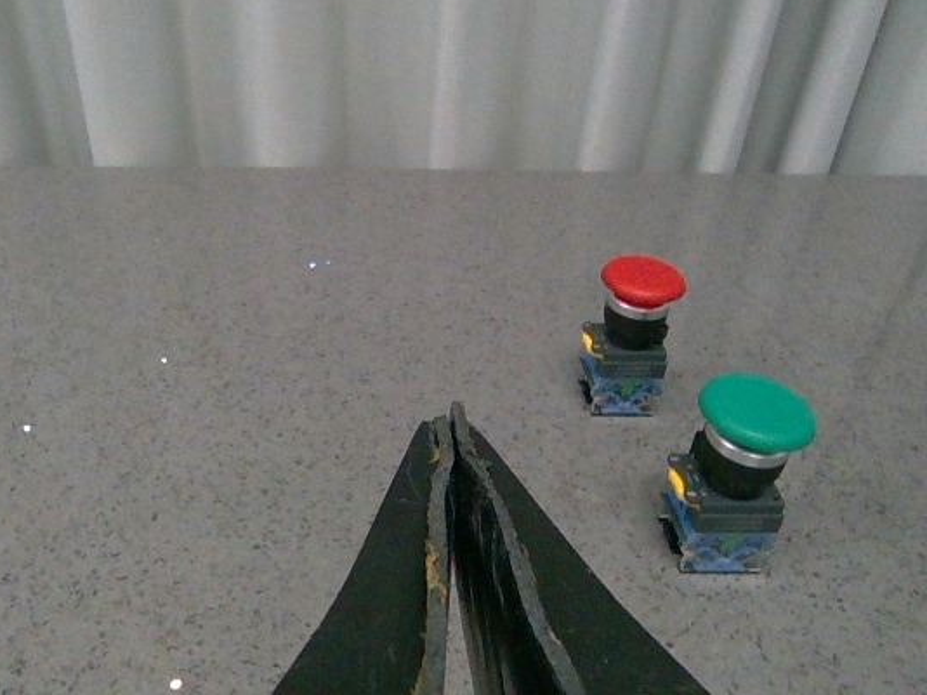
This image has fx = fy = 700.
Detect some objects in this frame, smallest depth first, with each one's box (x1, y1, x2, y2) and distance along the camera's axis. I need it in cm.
1. green push button: [700, 374, 816, 455], 24.1 cm
2. red push button: [601, 255, 687, 309], 32.0 cm

